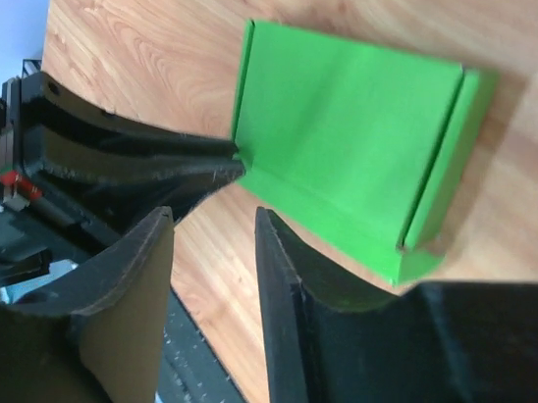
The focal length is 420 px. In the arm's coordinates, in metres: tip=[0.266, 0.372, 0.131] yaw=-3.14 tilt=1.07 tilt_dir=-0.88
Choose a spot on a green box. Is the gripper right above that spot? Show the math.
Green box: pixel (358, 114)
Spot straight below the gripper: (345, 184)
Error right in the image ≈ 0.006 m
Error up in the image ≈ 0.035 m
Image right, in the arm's axes = (cos(yaw), sin(yaw)) = (cos(-3.14), sin(-3.14)) = (-1.000, -0.002)
Image up, in the arm's axes = (-sin(yaw), cos(yaw)) = (0.002, -1.000)
Move = error right × image right + error up × image up = 0.006 × (-1.000, -0.002) + 0.035 × (0.002, -1.000) = (-0.006, -0.035) m
Target = tip + move = (0.266, 0.372) + (-0.006, -0.035) = (0.260, 0.337) m
Length of the move = √((-0.006)² + (-0.035)²) = 0.036 m
Lined up (within 0.02 m)? 0.036 ≥ 0.02, so no
